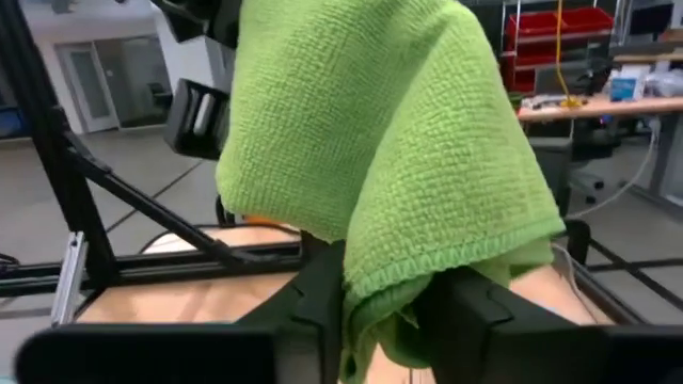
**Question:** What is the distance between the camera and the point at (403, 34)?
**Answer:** 3.8in

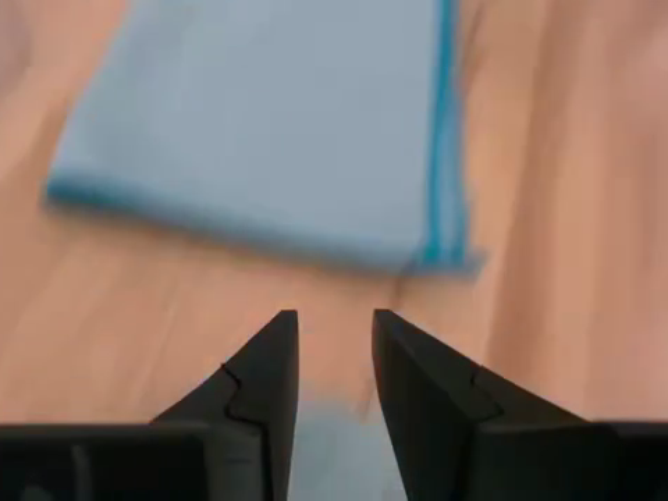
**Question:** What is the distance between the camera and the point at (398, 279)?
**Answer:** 8.2in

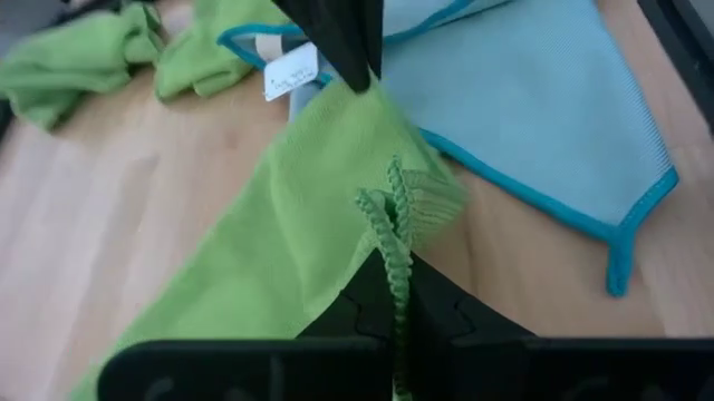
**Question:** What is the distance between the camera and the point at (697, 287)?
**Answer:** 5.6in

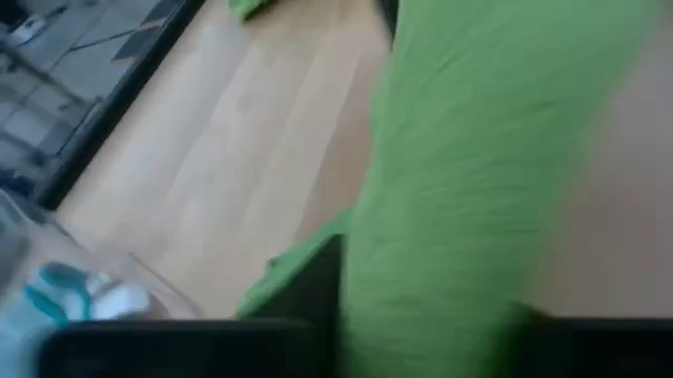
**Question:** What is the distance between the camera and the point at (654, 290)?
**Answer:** 4.8in

